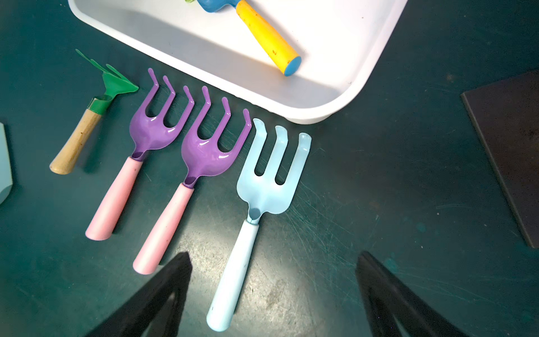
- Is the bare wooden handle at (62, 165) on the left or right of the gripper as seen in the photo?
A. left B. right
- A.
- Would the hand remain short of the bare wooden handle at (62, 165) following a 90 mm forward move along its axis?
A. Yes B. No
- A.
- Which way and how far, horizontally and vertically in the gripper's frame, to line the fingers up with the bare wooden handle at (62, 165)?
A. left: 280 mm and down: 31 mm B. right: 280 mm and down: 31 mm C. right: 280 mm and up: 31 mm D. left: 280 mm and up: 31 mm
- A.
